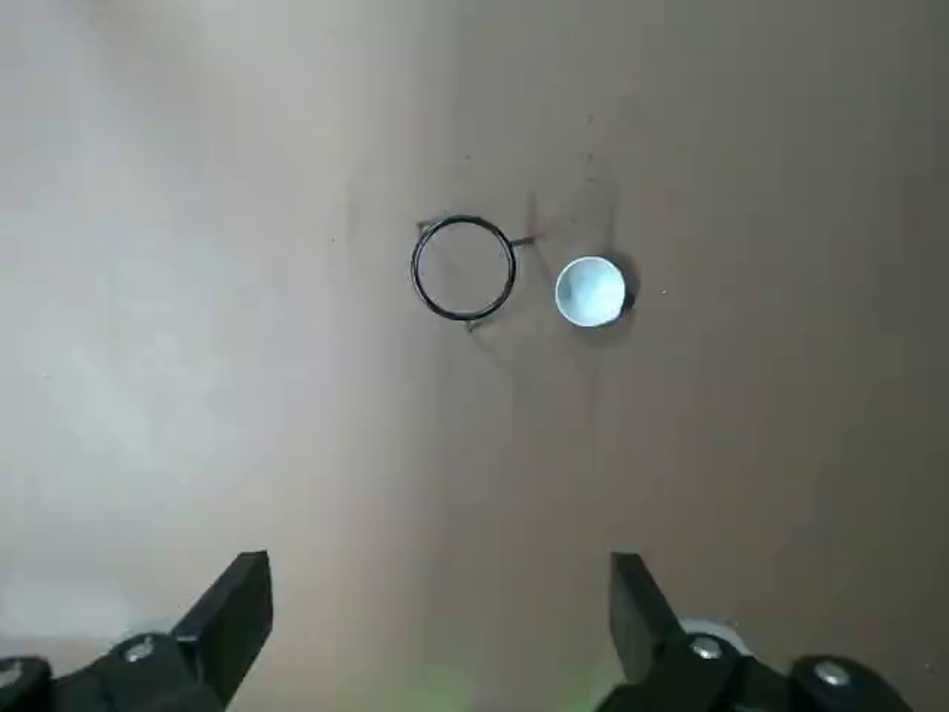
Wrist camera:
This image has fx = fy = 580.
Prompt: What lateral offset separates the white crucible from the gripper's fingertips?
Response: Right by 4.7 inches

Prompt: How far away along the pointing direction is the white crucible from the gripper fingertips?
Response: 16.5 inches

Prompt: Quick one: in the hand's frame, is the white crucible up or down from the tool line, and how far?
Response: Up by 2.9 inches

